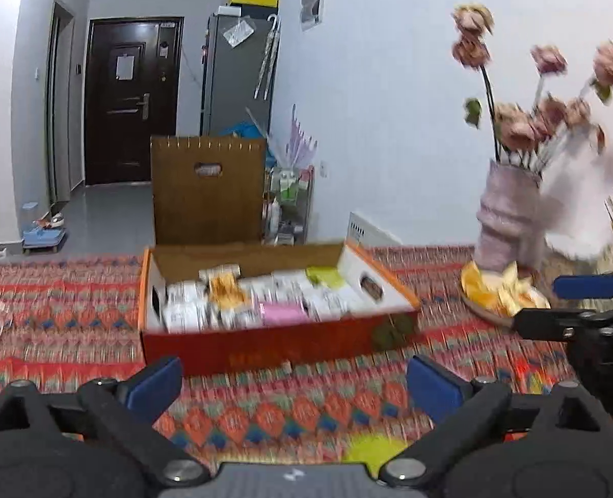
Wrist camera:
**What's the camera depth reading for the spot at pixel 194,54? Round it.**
approx. 404 cm

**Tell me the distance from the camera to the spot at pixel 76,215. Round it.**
approx. 308 cm

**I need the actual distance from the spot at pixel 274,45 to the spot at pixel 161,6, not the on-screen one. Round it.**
approx. 213 cm

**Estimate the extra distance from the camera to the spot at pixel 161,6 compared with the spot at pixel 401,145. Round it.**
approx. 229 cm

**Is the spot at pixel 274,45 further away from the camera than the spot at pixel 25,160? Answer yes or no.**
yes

